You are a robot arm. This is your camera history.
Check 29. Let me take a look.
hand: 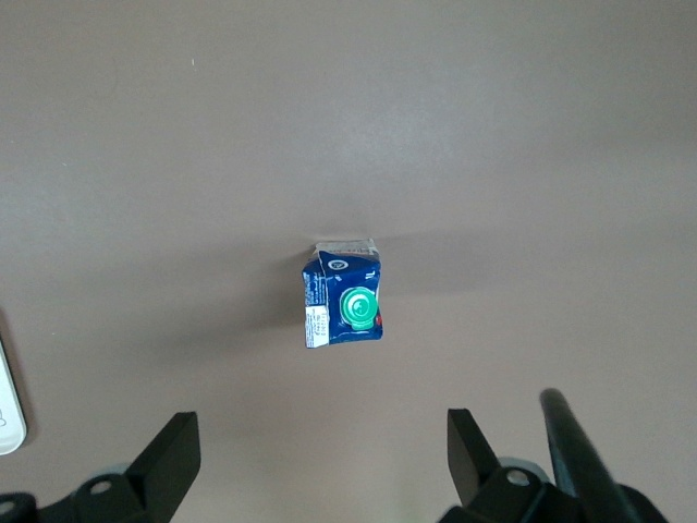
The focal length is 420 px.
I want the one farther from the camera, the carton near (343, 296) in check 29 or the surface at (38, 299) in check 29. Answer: The surface at (38, 299) in check 29.
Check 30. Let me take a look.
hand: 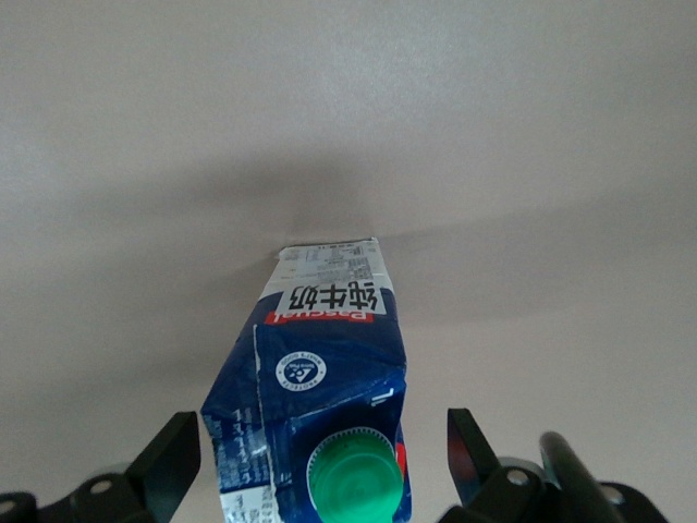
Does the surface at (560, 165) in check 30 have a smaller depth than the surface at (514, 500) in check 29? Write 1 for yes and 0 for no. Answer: 0
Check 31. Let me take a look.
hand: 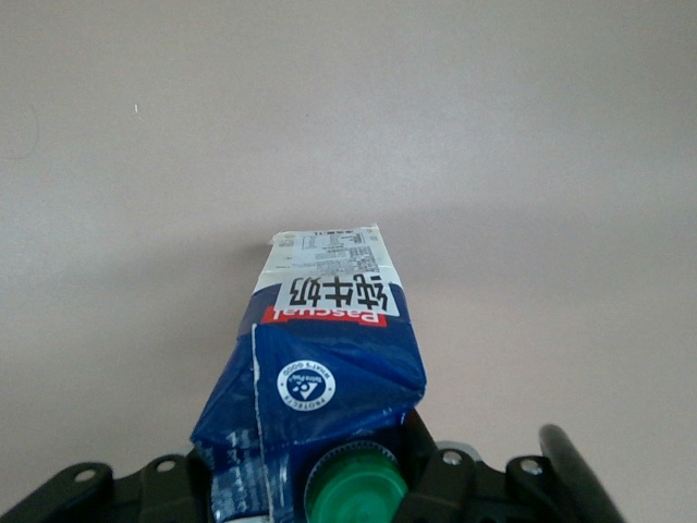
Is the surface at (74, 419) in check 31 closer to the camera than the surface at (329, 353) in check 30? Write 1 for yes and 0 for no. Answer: 0
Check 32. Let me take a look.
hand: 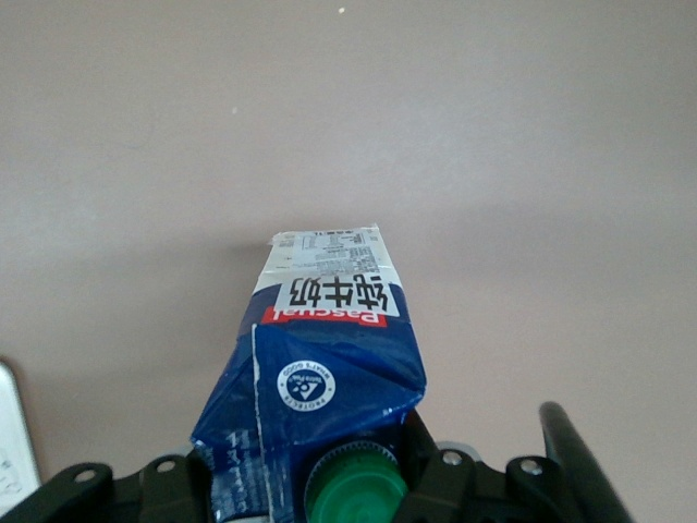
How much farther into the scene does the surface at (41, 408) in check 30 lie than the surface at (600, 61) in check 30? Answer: 64 mm.
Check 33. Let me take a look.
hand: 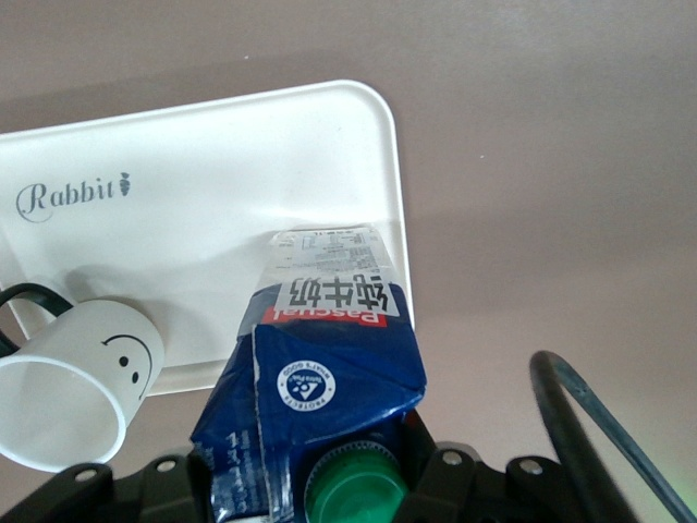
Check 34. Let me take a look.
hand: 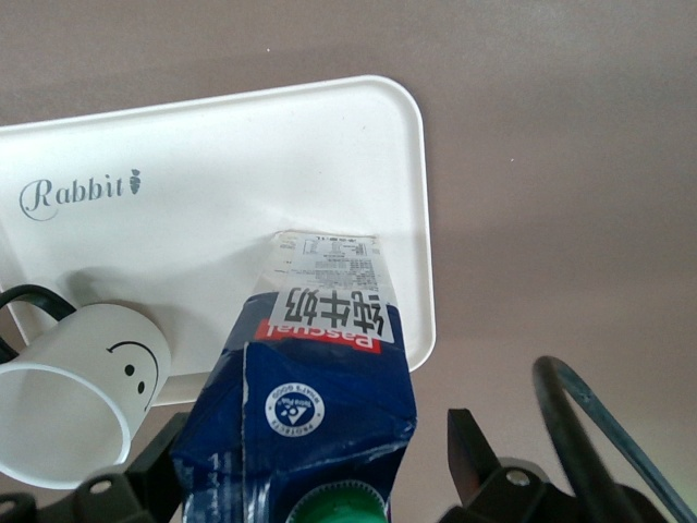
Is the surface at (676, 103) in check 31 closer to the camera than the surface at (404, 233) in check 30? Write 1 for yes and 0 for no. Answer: 0
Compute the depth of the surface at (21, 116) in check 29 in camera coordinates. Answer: 503 mm.
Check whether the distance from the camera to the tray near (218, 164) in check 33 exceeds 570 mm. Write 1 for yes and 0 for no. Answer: 0
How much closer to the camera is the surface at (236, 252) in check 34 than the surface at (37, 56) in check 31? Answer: 76 mm.
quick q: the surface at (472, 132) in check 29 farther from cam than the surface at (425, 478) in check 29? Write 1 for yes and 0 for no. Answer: 0
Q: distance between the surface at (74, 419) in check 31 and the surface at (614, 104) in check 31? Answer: 626 mm.
